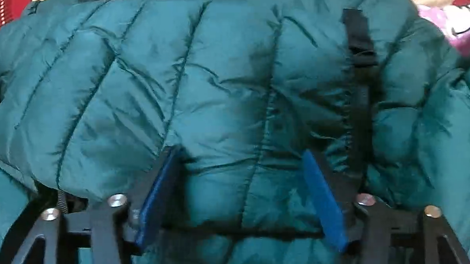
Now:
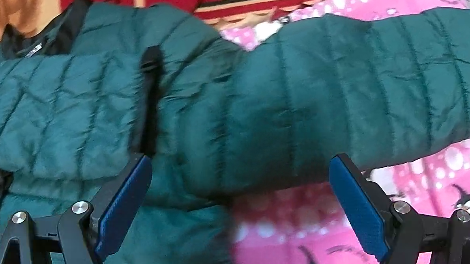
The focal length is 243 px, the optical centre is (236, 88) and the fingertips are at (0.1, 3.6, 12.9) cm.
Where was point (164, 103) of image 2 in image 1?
[383, 113]
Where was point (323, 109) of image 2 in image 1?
out of view
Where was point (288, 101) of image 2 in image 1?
out of view
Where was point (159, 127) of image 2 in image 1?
[379, 153]
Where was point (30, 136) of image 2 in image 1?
[133, 148]
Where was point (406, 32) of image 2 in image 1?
out of view
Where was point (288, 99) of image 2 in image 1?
out of view
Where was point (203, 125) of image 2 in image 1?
[463, 163]
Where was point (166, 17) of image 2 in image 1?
out of view
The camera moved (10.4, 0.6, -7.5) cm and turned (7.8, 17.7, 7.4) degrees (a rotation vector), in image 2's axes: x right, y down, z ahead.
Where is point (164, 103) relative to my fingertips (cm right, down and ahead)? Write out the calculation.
Match in image 1: (383, 113)
Lens distortion: too large to triangulate
Estimated depth ≈ 20.0 cm
Right of the camera ≈ -6.1 cm
Down from the camera ≈ 1.3 cm
Offset = (right, down, depth) - fingertips = (-6.1, 1.3, 20.0) - (0.1, 3.6, 12.9) = (-6.2, -2.3, 7.1) cm
Would the fingertips close on that exact spot? no
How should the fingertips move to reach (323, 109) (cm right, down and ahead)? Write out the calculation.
Match in image 1: out of view, so can't triangulate
Estimated depth ≈ 16.6 cm
Right of the camera ≈ 6.3 cm
Down from the camera ≈ 1.5 cm
Offset = (right, down, depth) - fingertips = (6.3, 1.5, 16.6) - (0.1, 3.6, 12.9) = (6.2, -2.1, 3.7) cm
Would the fingertips close on that exact spot? no
